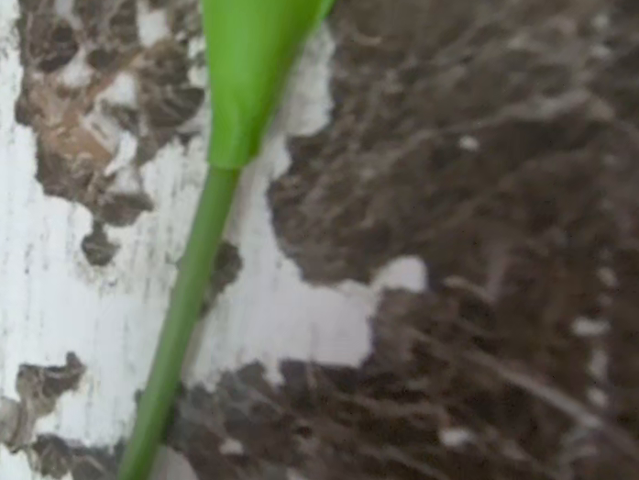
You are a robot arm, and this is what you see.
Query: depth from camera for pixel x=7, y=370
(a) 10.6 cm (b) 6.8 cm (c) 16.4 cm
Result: a
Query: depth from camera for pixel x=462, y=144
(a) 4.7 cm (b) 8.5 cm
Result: b
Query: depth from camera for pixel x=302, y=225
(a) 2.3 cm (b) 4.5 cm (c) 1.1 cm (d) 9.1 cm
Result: d
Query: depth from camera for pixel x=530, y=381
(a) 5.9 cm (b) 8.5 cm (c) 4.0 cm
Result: b
